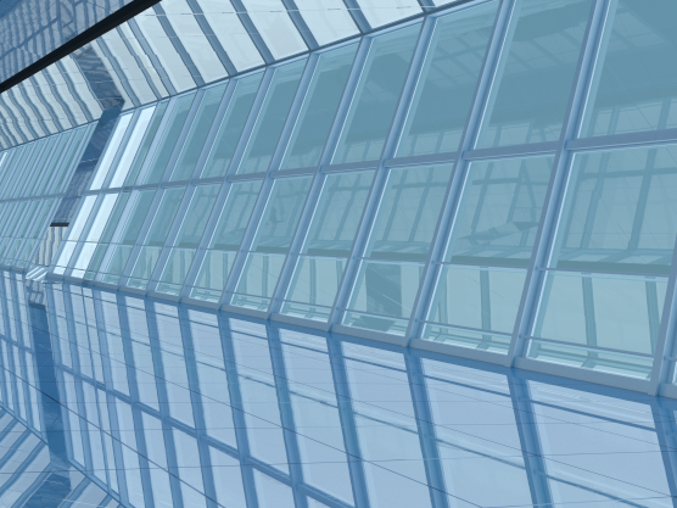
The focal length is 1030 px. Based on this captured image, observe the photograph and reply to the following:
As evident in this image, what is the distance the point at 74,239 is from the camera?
25499 mm

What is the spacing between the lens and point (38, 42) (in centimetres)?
1497

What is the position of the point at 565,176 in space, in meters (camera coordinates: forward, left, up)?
(11.31, -2.43, 0.80)

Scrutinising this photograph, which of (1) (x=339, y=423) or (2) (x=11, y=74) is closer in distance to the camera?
(1) (x=339, y=423)

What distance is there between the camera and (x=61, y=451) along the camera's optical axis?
17.2ft

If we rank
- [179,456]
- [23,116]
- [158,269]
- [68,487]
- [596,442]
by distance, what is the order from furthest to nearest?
[23,116], [158,269], [596,442], [179,456], [68,487]

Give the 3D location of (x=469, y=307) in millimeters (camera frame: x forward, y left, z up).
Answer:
(42562, -5069, -1918)

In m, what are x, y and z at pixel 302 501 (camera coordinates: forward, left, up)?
(4.53, 0.13, -0.90)

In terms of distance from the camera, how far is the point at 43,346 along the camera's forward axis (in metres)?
10.1

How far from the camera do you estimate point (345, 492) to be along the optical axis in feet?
15.5

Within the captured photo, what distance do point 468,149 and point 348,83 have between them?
4.23 m

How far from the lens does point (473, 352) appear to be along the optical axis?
11680 mm

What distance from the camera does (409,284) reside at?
40.3 meters

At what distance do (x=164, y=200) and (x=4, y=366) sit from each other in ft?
106

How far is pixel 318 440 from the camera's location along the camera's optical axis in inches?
235

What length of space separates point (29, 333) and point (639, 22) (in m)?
44.6

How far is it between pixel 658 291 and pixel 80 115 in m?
30.4

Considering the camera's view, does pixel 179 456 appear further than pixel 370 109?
No

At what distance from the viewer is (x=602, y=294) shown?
47.8 meters

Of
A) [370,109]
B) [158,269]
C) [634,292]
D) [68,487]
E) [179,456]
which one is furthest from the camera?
[634,292]

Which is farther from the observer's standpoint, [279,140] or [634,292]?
[634,292]

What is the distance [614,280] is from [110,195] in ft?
94.1

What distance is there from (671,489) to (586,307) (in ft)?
141
